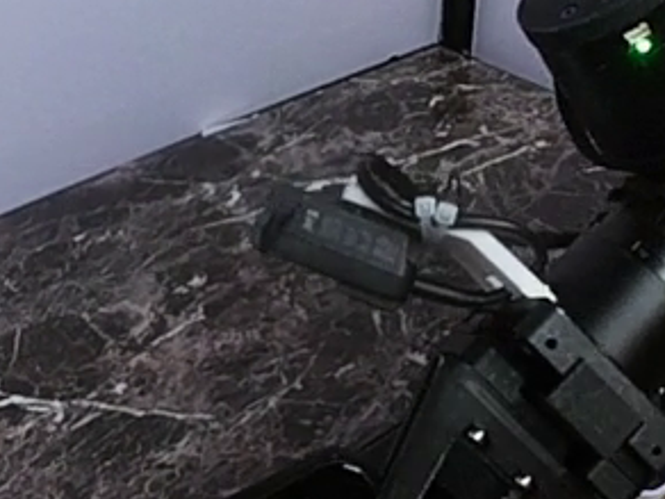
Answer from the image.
- What is the depth value of the point at 593,1? Round it. Say it as you would aloud.
- Eight inches
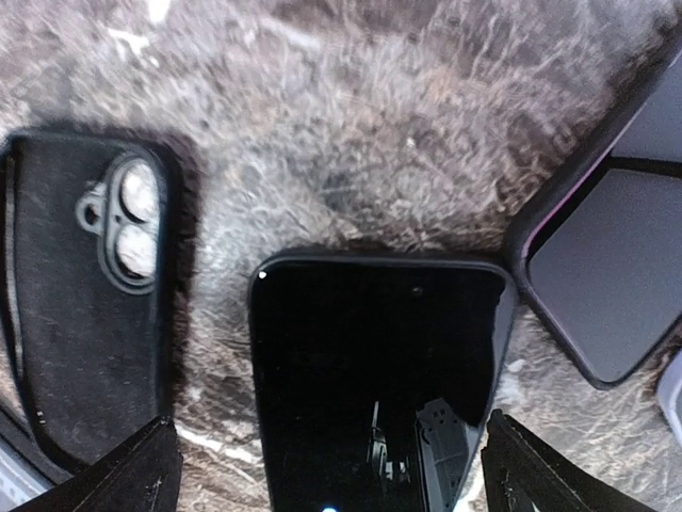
- What is the depth value of the point at 394,333? Round it. Say it as you would aloud.
- Four inches
